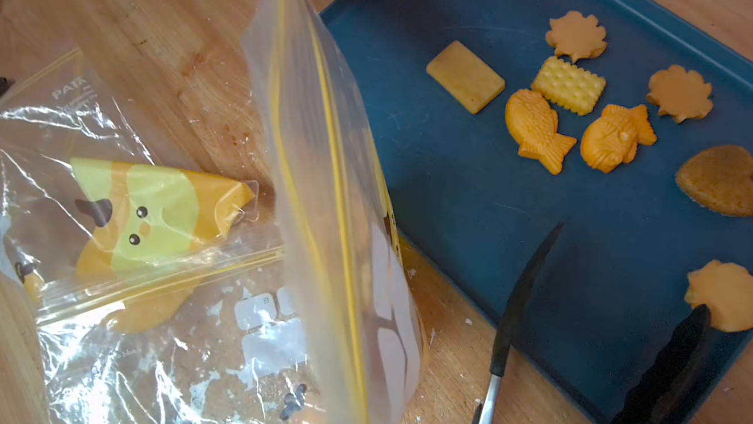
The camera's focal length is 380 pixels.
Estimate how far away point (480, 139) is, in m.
0.29
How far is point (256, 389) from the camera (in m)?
0.26
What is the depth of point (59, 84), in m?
0.28
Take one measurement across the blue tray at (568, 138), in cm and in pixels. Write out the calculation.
True size ≈ 26.8 cm
Endpoints: (440, 270), (683, 21)
Size in the image = √((683 - 440)² + (270 - 21)²) = 348 px
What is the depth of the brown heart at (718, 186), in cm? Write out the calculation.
True size ≈ 4.6 cm
Endpoints: (718, 146), (718, 212)
Size in the image = 212 - 146 = 66 px
Distance from the camera = focal length × true size / size in the image = 380 × 4.6 / 66 = 26.5 cm
